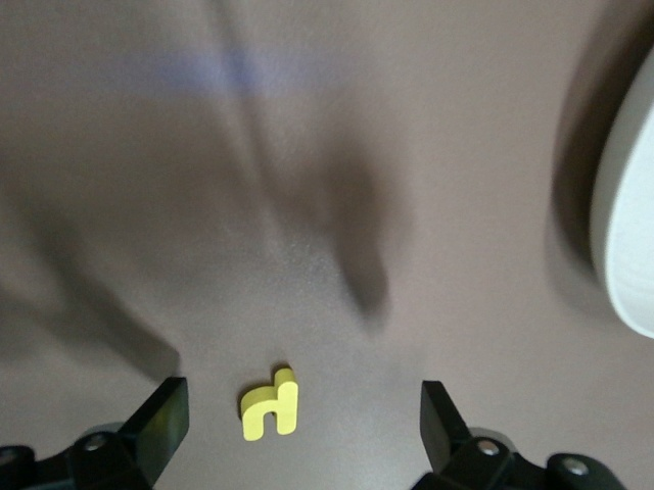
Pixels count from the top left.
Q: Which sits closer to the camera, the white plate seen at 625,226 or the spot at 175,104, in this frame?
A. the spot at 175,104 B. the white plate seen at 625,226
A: A
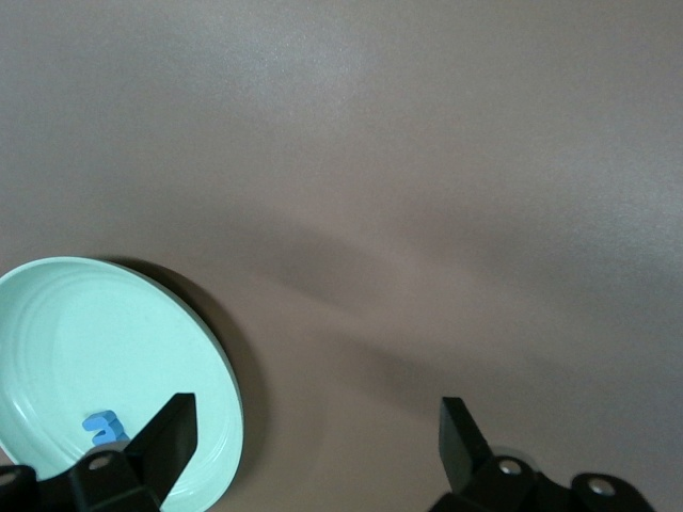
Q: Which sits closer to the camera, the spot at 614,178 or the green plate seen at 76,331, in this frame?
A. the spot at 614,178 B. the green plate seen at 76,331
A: A
